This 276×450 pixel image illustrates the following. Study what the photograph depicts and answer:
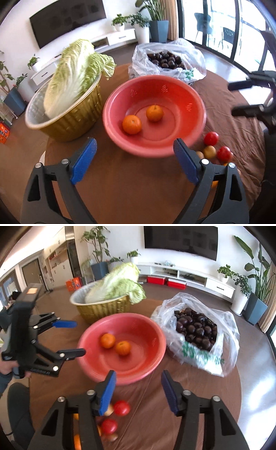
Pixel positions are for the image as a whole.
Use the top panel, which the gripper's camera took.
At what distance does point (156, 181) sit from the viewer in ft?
0.50

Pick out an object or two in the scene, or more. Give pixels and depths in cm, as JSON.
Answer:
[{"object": "gold basin", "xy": [69, 120], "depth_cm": 17.8}, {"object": "brown cloth", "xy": [129, 185], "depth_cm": 15.3}, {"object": "red bowl", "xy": [195, 96], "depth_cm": 19.3}, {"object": "napa cabbage", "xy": [75, 74], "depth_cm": 18.5}]

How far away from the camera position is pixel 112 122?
0.621 feet

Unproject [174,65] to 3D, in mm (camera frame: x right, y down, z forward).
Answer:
(140, -155, 328)

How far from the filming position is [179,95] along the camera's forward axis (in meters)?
0.23

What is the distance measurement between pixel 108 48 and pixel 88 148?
2.15m

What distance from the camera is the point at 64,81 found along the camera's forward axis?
181 millimetres

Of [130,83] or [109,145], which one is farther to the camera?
[130,83]

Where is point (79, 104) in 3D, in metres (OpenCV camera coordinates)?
(-0.103, -0.011, 0.180)

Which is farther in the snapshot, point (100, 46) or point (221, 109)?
point (100, 46)

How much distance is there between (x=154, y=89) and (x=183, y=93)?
0.246ft

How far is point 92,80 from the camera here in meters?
0.21

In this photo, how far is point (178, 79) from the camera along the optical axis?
0.750 feet

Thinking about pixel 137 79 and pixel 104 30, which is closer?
pixel 137 79

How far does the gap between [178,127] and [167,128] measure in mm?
22

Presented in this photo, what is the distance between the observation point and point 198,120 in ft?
0.53

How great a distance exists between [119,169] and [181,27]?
9.548ft

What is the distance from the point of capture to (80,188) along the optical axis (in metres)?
0.15
